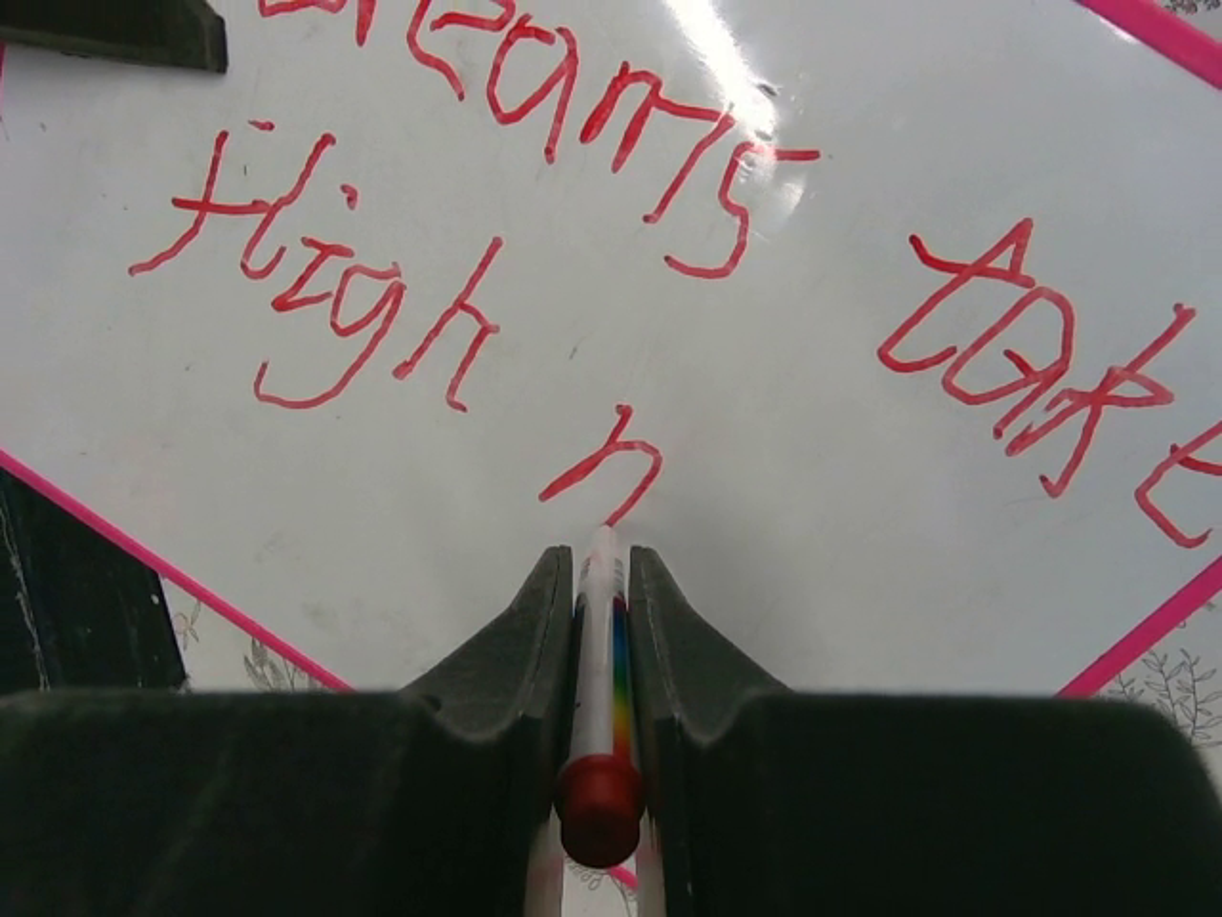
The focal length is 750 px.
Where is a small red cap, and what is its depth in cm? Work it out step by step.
Position in the image: (600, 793)
Endpoints: (599, 755), (599, 868)
Apparent span = 868 - 755 = 113 px
Actual span ≈ 1.2 cm
Distance from the camera = focal length · actual span / apparent span = 750 · 1.2 / 113 = 8.0 cm
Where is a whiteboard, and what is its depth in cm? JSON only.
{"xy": [757, 358], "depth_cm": 18.9}
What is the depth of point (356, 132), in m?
0.19
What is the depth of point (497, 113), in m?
0.18
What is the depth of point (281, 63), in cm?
19.0
